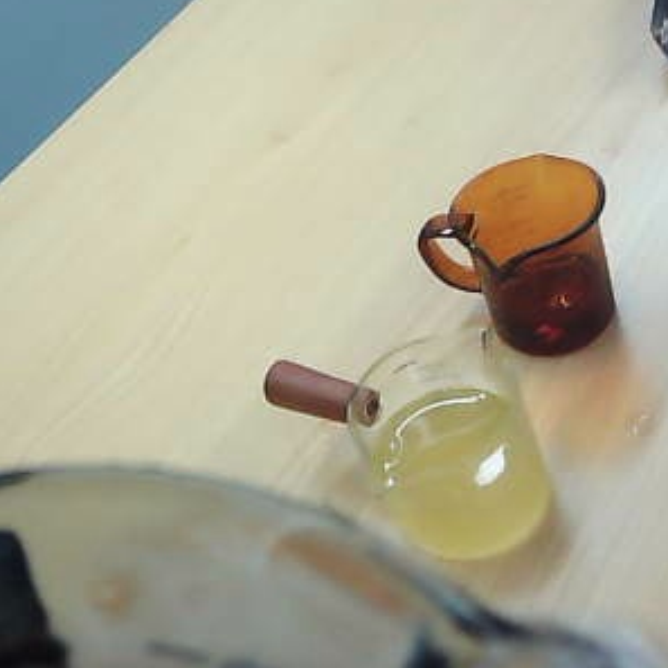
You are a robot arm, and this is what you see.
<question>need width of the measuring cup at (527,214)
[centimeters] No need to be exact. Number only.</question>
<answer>8</answer>
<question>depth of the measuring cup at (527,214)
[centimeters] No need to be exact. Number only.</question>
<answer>42</answer>
